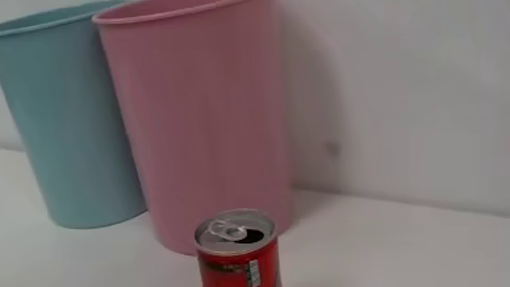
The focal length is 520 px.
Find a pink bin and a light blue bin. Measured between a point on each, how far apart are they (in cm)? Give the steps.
Pink bin: pixel (201, 100), depth ≈ 42.4 cm
Light blue bin: pixel (57, 82), depth ≈ 50.6 cm
Difference across the image ≈ 14.5 cm
Depth difference = 50.6 - 42.4 = 8.2 cm
Distance = √(difference across the image² + depth difference²) = √(14.5² + 8.2²) = 16.7 cm
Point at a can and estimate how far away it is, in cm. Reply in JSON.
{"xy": [239, 263], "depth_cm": 30.7}
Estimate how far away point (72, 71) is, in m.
0.504
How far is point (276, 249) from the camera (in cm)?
32.0
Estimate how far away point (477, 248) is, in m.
0.434
